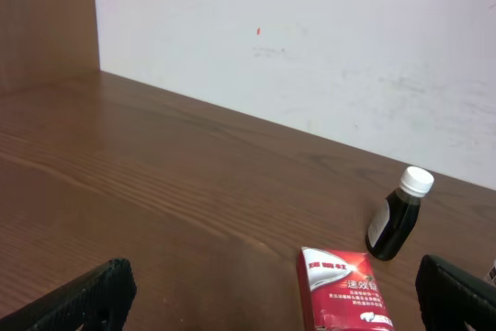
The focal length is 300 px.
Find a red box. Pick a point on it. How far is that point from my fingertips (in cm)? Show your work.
Where the fingertips would meet: pixel (266, 271), depth ≈ 9.5 cm
Red box: pixel (343, 300), depth ≈ 25.0 cm
Ahead = object depth - fingertip depth = 25.0 - 9.5 = 15.5 cm
Right of the fingertips ≈ 6.3 cm
Down from the fingertips ≈ 7.9 cm
Distance = √(ahead² + right² + down²) = √(15.5² + 6.3² + 7.9²) = 18.5 cm
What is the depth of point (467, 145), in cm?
55.5
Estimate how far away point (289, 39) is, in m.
0.548
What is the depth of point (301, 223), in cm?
37.9
